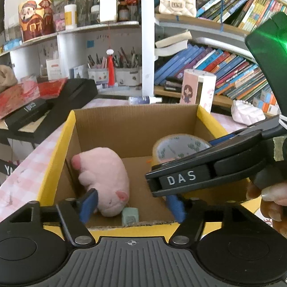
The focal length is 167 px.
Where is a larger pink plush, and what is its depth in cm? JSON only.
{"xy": [105, 175], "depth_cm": 22.3}
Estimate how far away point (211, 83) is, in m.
0.327
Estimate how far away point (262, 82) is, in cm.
46.4
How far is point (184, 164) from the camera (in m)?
0.096
